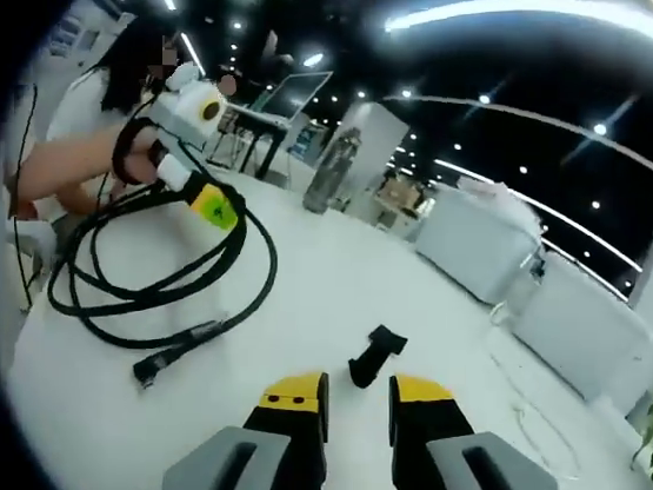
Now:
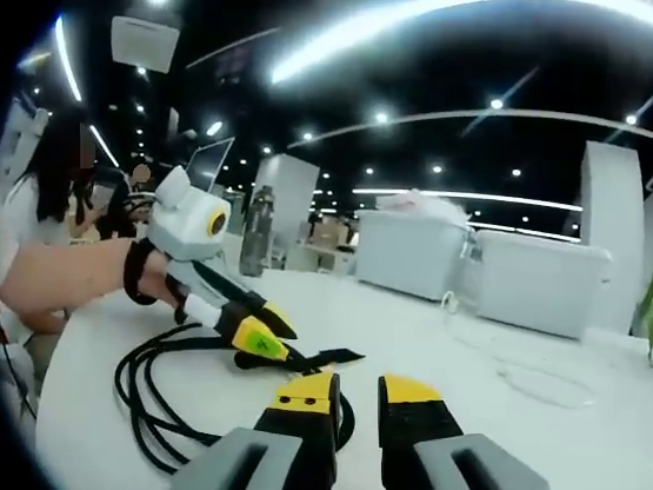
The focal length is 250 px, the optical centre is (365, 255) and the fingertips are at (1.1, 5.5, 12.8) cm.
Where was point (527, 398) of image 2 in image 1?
[527, 445]
